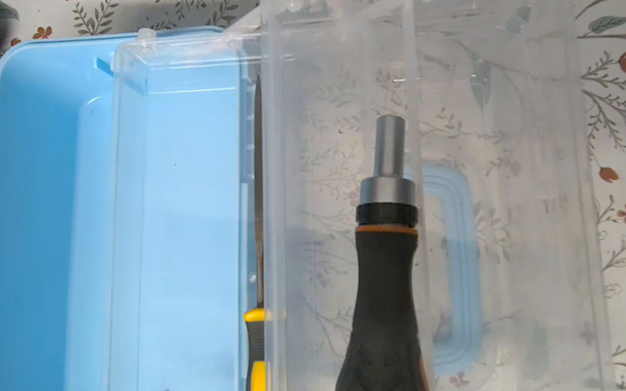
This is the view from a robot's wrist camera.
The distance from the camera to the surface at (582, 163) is 11 inches.
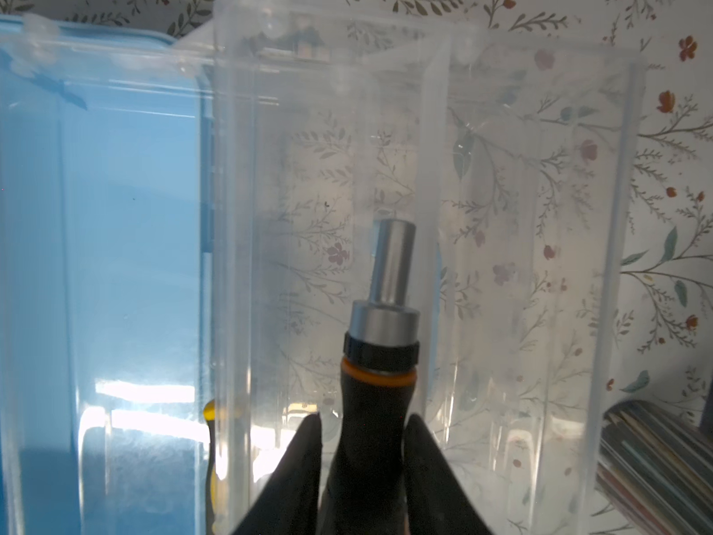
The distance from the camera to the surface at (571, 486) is 10 inches.
